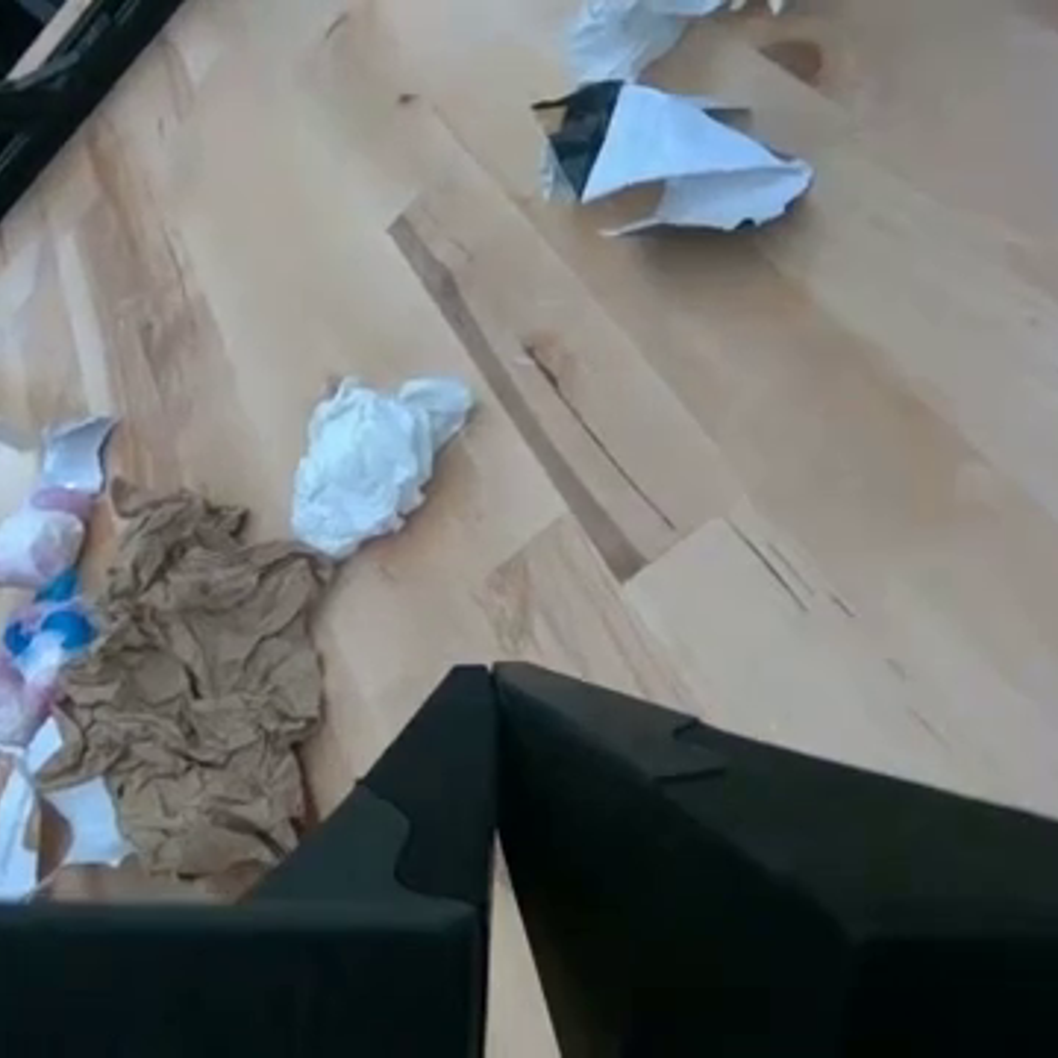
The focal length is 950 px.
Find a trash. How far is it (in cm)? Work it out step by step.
Position in the image: (377, 436)
Opposite edges: (320, 548), (405, 384)
Apparent span = √((405 - 320)² + (548 - 384)²) = 185 px
Real span ≈ 6.4 cm
Depth = focal length × real span / apparent span = 950 × 6.4 / 185 = 32.9 cm
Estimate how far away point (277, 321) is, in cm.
41.3
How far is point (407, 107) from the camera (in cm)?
41.2
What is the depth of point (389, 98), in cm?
42.3
